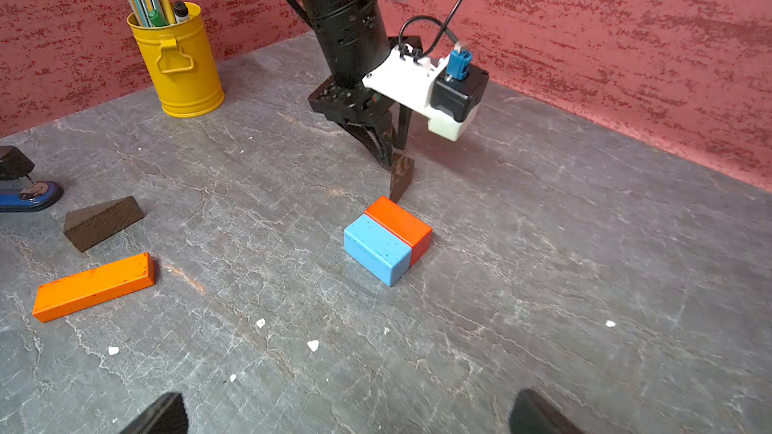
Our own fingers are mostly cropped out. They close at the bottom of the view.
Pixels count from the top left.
Which direction and how far sideways to align the fingertips with the dark wood wedge seen at (400,176) in centimetres? A rough figure will do.
Answer:
Just about 6 cm to the right.
With 50 cm more along my pointing direction, would I still be short of the dark wood wedge seen at (400,176)? True or false?
Answer:
false
